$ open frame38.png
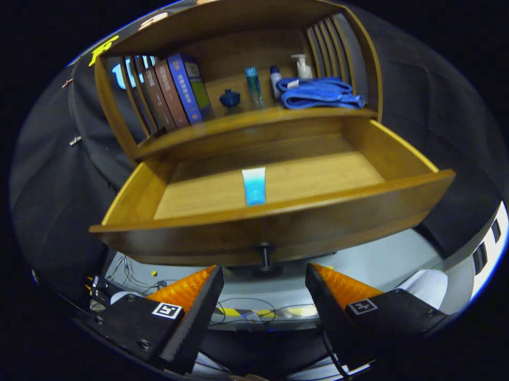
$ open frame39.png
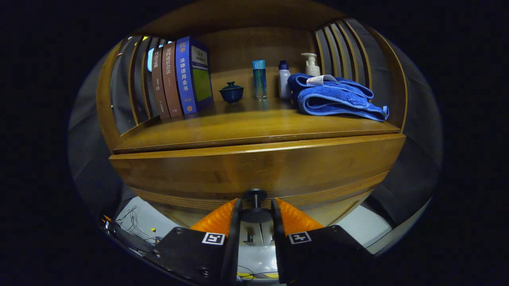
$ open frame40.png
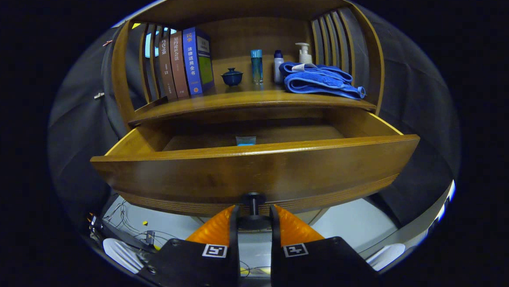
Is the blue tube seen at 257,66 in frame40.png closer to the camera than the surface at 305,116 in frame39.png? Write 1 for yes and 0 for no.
0
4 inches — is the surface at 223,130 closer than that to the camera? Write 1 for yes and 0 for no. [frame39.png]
0
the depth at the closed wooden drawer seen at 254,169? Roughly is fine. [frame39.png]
about 5 inches
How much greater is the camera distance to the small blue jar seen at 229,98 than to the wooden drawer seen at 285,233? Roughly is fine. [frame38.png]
about 11 inches
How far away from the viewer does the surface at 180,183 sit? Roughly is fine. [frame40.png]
about 5 inches
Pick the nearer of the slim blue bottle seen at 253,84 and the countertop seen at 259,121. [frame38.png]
the countertop
